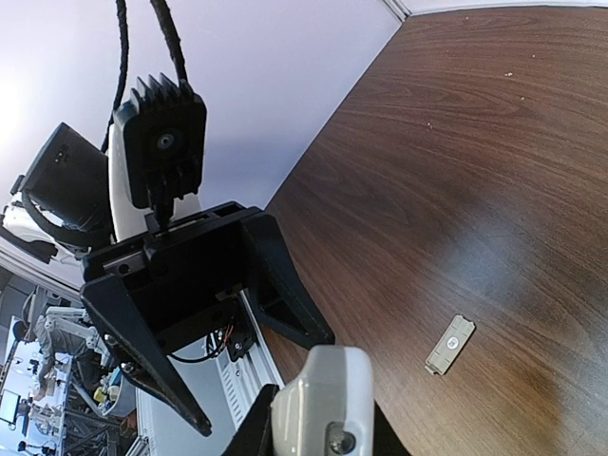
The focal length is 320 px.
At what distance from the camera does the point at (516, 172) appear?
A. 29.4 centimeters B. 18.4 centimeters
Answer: A.
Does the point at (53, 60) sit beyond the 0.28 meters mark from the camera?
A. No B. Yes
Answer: B.
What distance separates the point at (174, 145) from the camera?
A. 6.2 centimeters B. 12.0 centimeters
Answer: B.
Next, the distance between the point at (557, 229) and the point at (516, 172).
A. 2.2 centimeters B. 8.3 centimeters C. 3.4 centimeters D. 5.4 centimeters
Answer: B.
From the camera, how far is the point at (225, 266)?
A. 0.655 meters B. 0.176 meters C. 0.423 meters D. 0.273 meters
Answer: B.
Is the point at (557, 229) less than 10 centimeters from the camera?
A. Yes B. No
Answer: B.
